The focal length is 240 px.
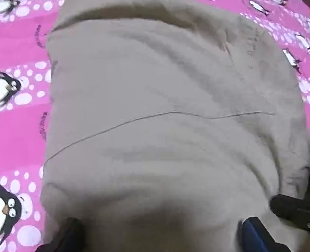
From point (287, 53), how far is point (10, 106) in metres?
0.439

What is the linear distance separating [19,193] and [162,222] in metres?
0.121

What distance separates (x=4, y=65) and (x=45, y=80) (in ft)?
0.219

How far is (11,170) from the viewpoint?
0.546 ft

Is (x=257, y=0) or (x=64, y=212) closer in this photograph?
(x=64, y=212)

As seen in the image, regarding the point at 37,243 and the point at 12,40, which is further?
the point at 12,40

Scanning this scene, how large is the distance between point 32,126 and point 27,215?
81mm

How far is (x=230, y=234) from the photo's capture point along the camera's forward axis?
0.339 feet

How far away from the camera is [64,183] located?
12.0 centimetres

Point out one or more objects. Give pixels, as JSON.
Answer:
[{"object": "beige garment", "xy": [159, 120]}]

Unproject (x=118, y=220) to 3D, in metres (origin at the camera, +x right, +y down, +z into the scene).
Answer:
(-0.019, 0.046, 0.110)

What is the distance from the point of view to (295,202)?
5.10 inches

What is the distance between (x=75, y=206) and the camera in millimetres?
115

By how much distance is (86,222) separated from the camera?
11.1 centimetres

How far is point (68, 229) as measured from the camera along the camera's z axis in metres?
0.095

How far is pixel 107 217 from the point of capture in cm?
11.1

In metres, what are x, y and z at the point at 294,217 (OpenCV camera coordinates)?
(0.091, 0.057, 0.125)
